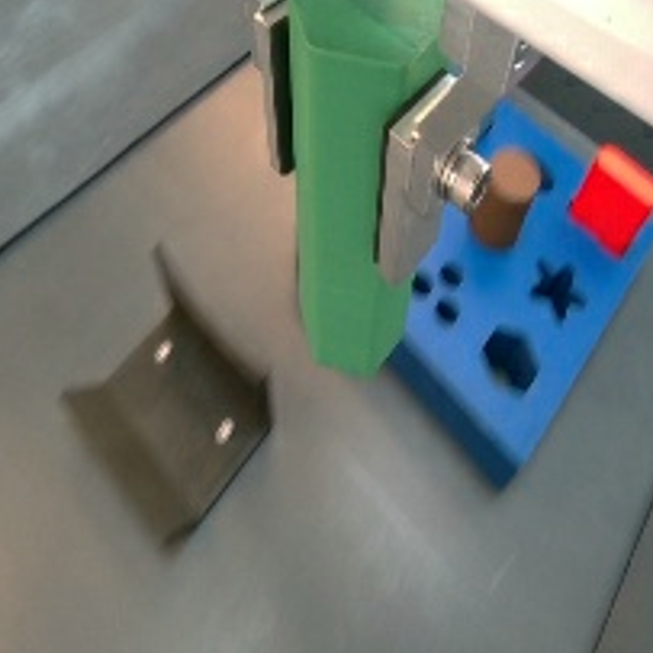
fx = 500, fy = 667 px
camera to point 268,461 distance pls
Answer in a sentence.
It's 39.7 cm away.

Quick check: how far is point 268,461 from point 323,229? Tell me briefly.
approx 28.3 cm

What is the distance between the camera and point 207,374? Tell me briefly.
Around 41.3 cm.

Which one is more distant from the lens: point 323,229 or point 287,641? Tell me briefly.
Looks like point 287,641.

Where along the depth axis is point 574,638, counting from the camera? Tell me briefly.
Close to 35.8 cm.

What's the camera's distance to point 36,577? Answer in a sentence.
Point 36,577 sits about 35.9 cm away.

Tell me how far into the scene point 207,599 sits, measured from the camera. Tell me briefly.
Approximately 35.8 cm.

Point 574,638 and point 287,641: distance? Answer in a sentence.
My estimate is 20.0 cm.

